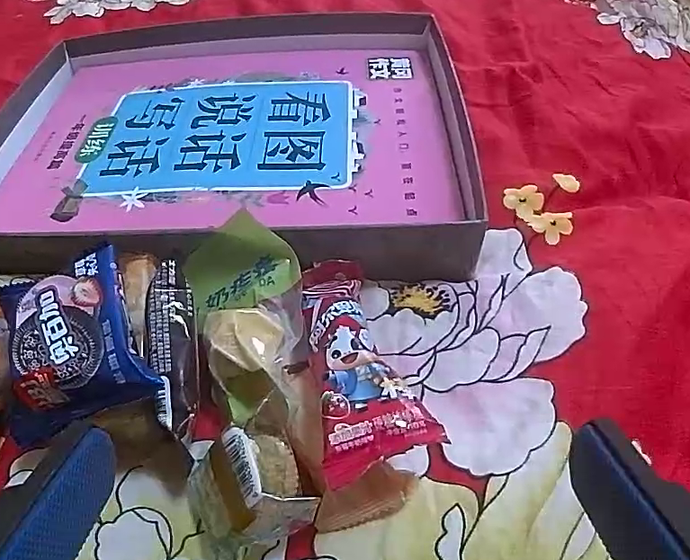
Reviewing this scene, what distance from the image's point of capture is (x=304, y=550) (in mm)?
176

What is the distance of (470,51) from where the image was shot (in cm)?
38.8

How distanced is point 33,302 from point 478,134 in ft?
0.86

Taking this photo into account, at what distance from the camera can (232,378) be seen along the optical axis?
8.09 inches

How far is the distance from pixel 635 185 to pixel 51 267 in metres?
0.34

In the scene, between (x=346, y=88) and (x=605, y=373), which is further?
(x=346, y=88)

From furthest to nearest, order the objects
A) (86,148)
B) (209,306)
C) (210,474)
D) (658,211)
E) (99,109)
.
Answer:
(99,109) > (86,148) > (658,211) > (209,306) > (210,474)

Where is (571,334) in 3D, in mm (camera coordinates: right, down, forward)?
(98, 24, 225)

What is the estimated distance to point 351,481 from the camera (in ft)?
0.53

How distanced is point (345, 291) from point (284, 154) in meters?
0.12

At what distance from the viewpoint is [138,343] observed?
0.20m

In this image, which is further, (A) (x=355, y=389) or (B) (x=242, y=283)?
(B) (x=242, y=283)

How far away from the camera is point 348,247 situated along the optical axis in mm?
244

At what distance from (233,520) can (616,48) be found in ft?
1.48

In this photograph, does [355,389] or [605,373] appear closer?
[355,389]

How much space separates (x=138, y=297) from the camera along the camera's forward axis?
0.716 feet

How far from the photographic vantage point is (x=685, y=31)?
43.8cm

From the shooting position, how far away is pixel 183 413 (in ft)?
0.61

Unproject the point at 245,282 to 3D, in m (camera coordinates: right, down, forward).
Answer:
(-0.043, 0.001, 0.235)

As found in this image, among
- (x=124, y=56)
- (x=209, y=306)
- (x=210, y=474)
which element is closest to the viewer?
(x=210, y=474)

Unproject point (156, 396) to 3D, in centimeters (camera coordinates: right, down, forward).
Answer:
(-6.8, 4.2, 18.7)

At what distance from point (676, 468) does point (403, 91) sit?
28.3cm

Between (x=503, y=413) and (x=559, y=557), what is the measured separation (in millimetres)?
62
